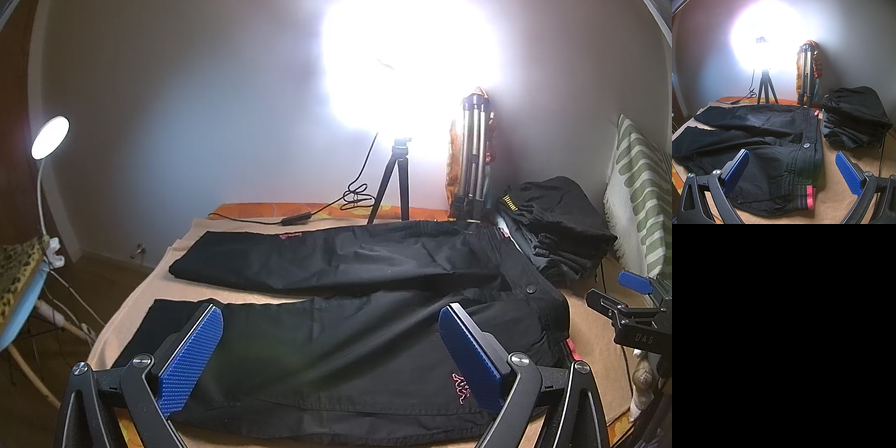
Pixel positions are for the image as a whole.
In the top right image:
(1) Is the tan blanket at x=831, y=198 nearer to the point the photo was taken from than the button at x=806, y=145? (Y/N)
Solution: Y
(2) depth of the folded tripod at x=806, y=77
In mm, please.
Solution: approximately 462 millimeters
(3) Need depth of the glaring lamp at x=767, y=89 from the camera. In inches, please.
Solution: approximately 19.0 inches
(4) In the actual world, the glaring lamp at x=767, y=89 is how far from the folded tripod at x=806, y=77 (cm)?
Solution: approximately 18.6 centimeters
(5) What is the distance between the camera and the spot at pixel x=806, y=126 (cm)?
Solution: approximately 37.9 centimeters
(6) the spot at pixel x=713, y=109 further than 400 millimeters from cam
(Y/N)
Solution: Y
